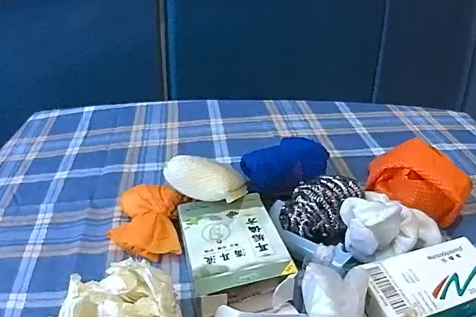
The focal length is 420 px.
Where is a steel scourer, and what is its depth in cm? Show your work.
Pixel: (321, 207)
Opposite edges: (304, 239), (333, 175)
Apparent size = sqrt((333 - 304)^2 + (239 - 175)^2) = 70 px
True size: about 4.7 cm
Depth = focal length * true size / apparent size = 420 * 4.7 / 70 = 28.2 cm
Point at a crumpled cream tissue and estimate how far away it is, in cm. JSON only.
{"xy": [121, 316], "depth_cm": 18.7}
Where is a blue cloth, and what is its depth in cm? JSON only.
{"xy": [284, 163], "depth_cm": 30.9}
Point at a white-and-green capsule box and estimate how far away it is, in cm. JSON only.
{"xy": [434, 286], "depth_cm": 22.9}
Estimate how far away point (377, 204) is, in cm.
24.0
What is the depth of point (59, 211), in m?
0.315
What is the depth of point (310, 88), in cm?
80.5
